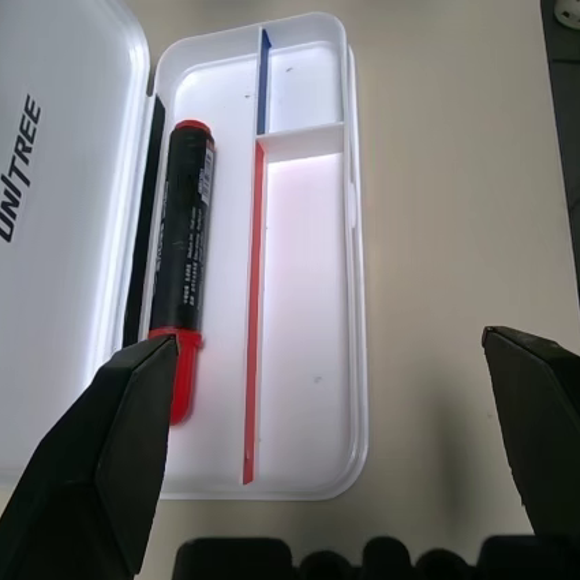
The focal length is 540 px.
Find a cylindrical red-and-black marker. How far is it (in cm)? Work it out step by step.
Position in the image: (176, 306)
Edges: (155, 270), (203, 273)
Size in the image = √((203 − 155)² + (273 − 270)²) = 48 px
Real size ≈ 1.8 cm
Distance = focal length × real size ÷ size in the image = 540 × 1.8 ÷ 48 = 20.2 cm
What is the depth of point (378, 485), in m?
0.170
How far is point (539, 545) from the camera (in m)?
0.064
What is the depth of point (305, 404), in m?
0.182
